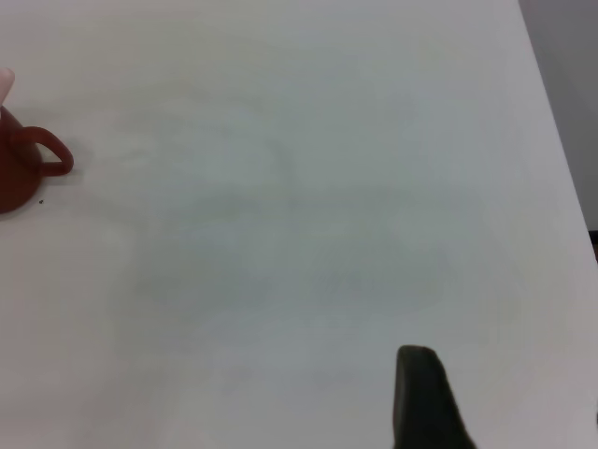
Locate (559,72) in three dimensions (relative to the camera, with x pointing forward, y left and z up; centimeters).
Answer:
(85.0, -39.3, 23.3)

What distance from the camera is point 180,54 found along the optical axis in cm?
65.8

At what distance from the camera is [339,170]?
581 mm

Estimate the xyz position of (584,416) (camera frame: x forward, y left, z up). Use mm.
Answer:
(464, -235, -152)

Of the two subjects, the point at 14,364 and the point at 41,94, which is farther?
the point at 41,94

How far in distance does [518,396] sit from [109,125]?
0.47 metres

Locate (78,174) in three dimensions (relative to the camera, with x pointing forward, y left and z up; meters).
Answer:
(0.573, 0.215, 0.055)

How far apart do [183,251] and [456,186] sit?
0.28 m

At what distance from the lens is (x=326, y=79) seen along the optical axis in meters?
0.64

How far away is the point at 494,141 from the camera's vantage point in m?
0.60

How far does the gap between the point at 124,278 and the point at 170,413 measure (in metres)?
0.13

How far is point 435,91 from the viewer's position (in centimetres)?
63.7

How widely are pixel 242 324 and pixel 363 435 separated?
136 mm

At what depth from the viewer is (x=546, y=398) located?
47.1 centimetres

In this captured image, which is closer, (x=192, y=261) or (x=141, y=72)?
(x=192, y=261)

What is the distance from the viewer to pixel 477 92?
2.089 feet

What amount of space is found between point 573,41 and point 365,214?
19.31 inches

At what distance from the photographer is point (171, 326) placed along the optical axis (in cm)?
49.5

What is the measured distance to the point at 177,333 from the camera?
492 millimetres

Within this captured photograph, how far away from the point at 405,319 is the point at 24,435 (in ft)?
1.06

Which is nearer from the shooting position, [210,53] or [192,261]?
[192,261]
